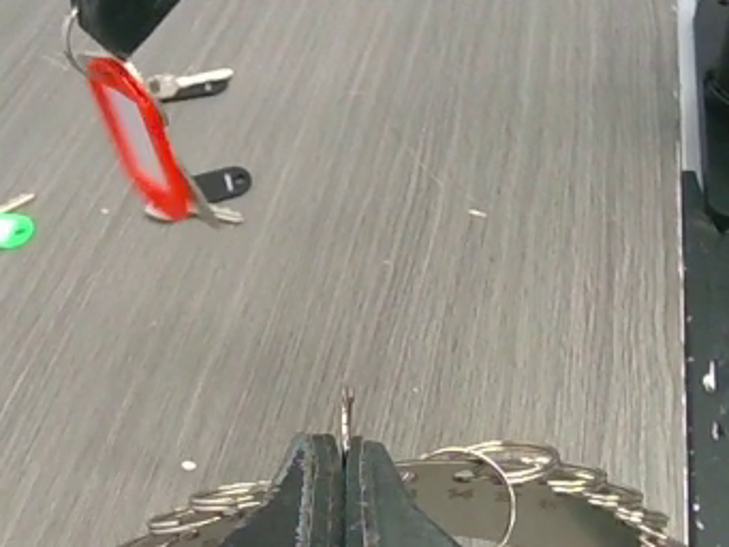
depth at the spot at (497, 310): 36.8 centimetres
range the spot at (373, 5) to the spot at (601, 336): 30.8 centimetres
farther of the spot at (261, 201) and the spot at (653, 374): the spot at (261, 201)
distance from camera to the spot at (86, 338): 38.0 centimetres
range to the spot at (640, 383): 33.4 centimetres
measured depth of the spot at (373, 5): 56.6 centimetres
